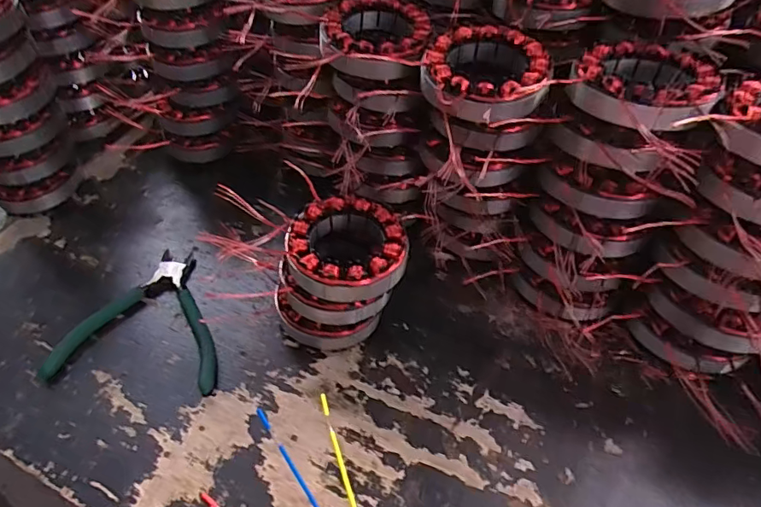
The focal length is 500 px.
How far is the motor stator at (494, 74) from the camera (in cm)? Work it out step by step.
Edges: (420, 74), (552, 74)
Physical size across the line of sight ≈ 9.3 cm
Size in pixels = 552 − 420 = 132 px
Depth = focal length × physical size / size in pixels = 500 × 9.3 / 132 = 35.2 cm
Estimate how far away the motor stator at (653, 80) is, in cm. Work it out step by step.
Edges: (572, 66), (715, 104)
Physical size across the line of sight ≈ 9.7 cm
Size in pixels = √((715 − 572)² + (104 − 66)²) = 148 px
Depth = focal length × physical size / size in pixels = 500 × 9.7 / 148 = 32.8 cm
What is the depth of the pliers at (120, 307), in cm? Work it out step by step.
Edges: (37, 372), (218, 372)
Physical size across the line of sight ≈ 15.6 cm
Size in pixels = 218 − 37 = 181 px
Depth = focal length × physical size / size in pixels = 500 × 15.6 / 181 = 43.1 cm
